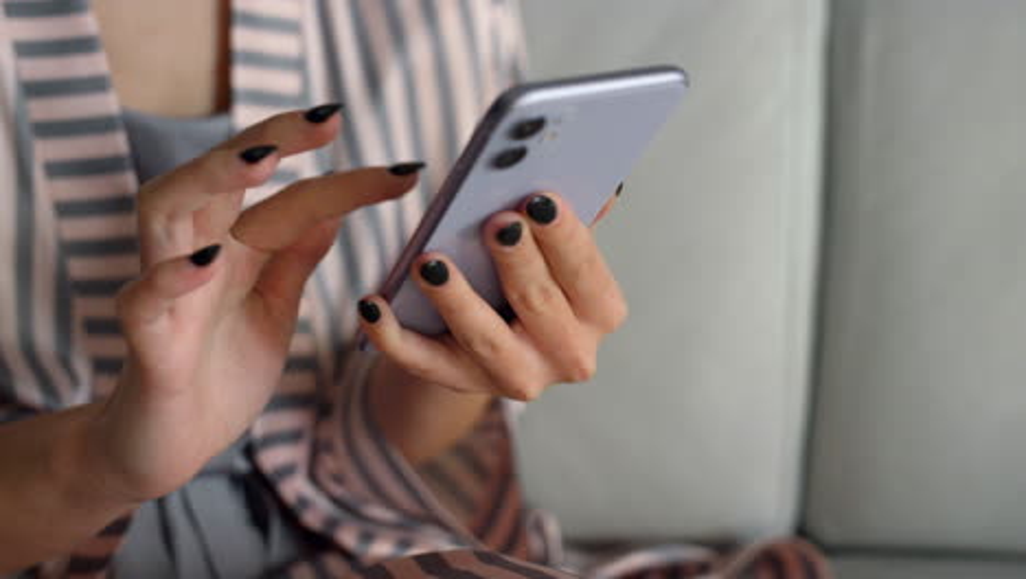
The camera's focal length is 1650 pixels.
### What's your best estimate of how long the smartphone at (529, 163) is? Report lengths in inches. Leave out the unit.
6

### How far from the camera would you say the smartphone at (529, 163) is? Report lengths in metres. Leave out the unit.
0.62

